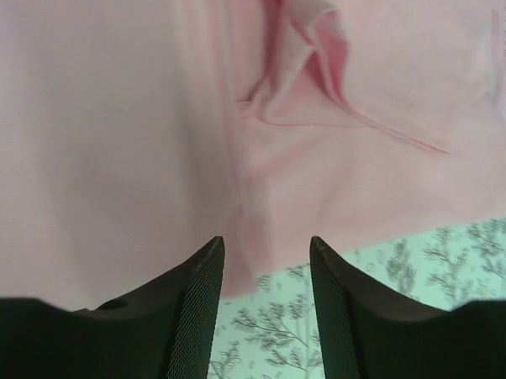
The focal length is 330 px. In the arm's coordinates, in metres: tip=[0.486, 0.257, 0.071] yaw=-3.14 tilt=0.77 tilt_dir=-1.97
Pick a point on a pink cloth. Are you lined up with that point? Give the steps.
Pink cloth: at (169, 122)
Spot straight below the gripper: (235, 217)
Offset right in the image ≈ -0.036 m
Offset up in the image ≈ 0.056 m
Image right, in the arm's axes = (cos(yaw), sin(yaw)) = (cos(-3.14), sin(-3.14)) = (-1.000, -0.002)
Image up, in the arm's axes = (-sin(yaw), cos(yaw)) = (0.002, -1.000)
Move = offset right × image right + offset up × image up = -0.036 × (-1.000, -0.002) + 0.056 × (0.002, -1.000) = (0.036, -0.056) m
New position = tip + move = (0.486, 0.257) + (0.036, -0.056) = (0.522, 0.201) m
Distance to move = √(0.036² + (-0.056)²) = 0.067 m
Lined up (within 0.02 m)? 0.067 ≥ 0.02, so no
